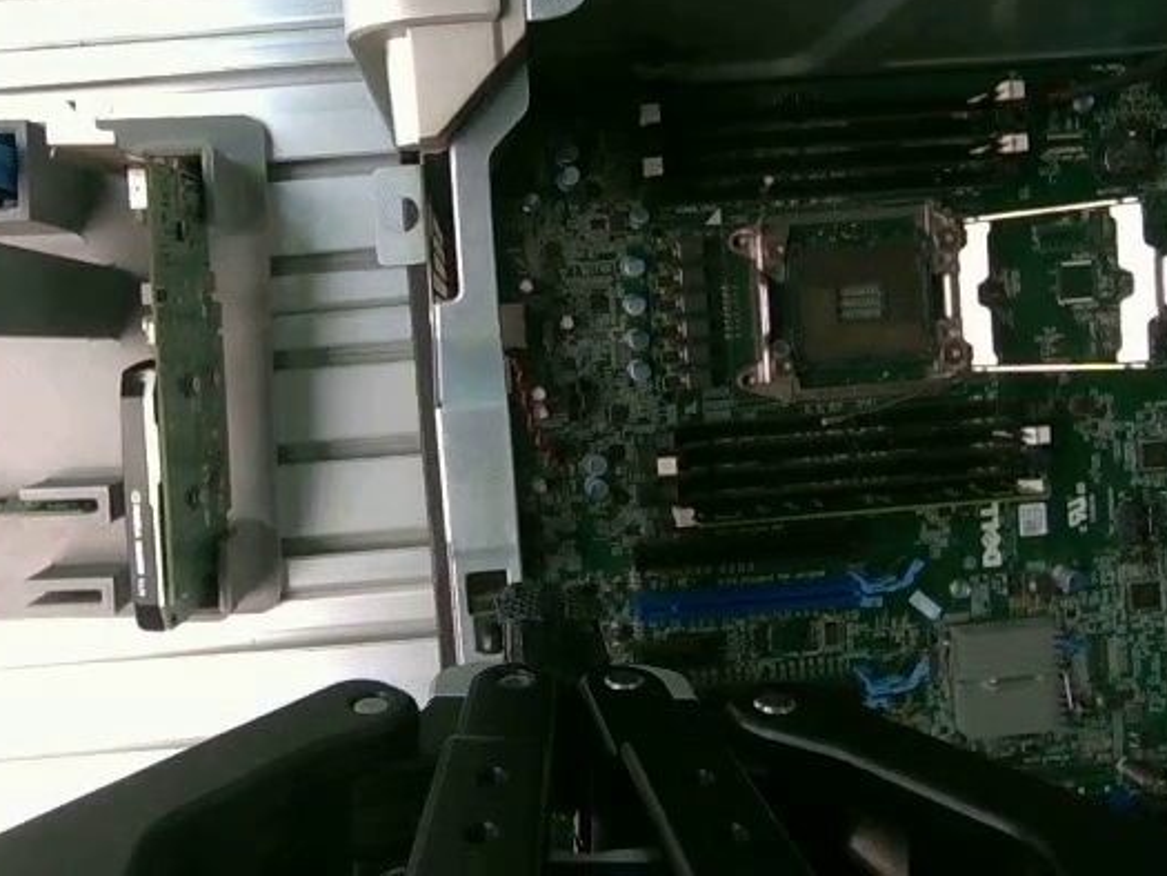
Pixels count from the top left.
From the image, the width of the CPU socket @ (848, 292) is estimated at 0.085 m.
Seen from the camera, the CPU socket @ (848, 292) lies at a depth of 0.353 m.
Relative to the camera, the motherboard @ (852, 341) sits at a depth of 0.353 m.
